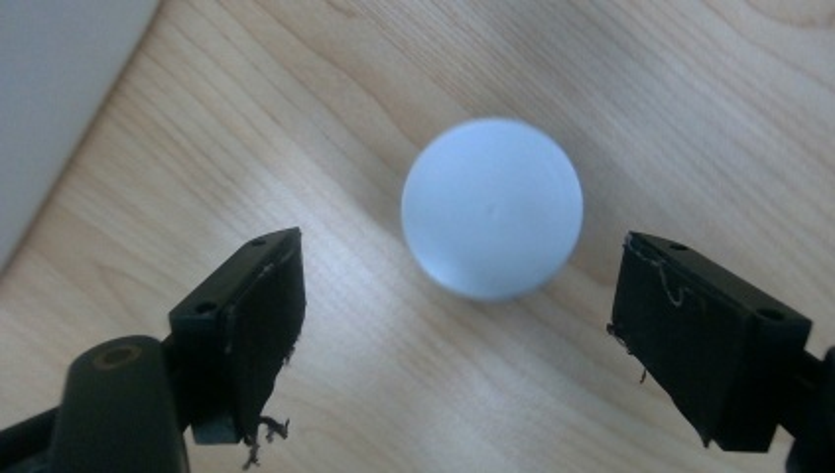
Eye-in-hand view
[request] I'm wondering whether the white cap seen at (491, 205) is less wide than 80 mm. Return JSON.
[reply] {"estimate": true}
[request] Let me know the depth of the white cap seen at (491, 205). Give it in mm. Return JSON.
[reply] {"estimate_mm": 95}
